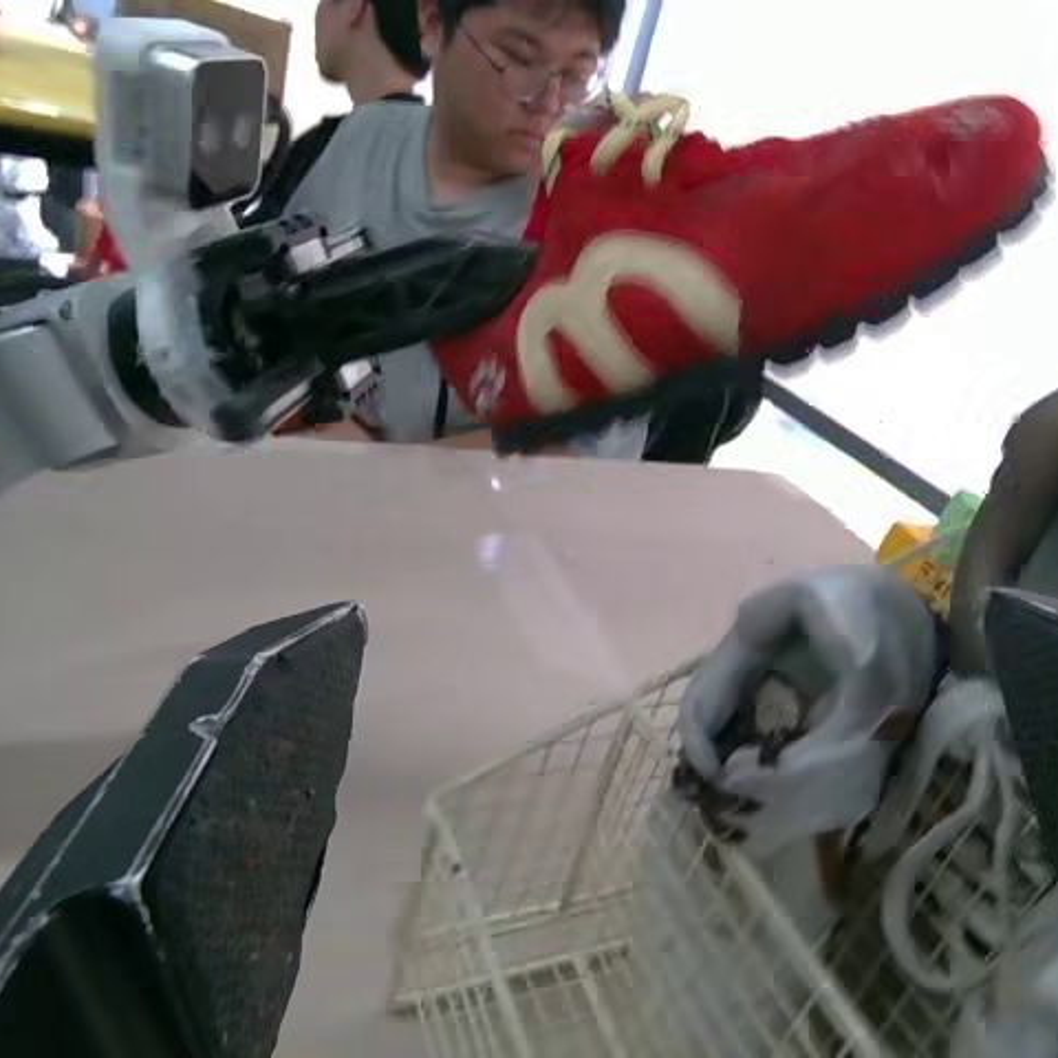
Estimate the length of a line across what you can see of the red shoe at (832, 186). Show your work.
True size ≈ 13.9 cm
Opposite edges: (521, 293), (1034, 117)
Size in pixels = √((1034 - 521)² + (293 - 117)²) = 542 px
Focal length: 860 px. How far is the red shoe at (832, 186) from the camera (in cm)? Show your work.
Distance = focal length · true size / size in pixels = 860 · 13.9 / 542 = 22.1 cm
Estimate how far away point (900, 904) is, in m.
0.239
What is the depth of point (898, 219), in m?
0.209
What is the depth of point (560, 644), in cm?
54.7
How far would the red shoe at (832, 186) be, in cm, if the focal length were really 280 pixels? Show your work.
Distance = focal length · true size / size in pixels = 280 · 13.9 / 542 = 7.2 cm
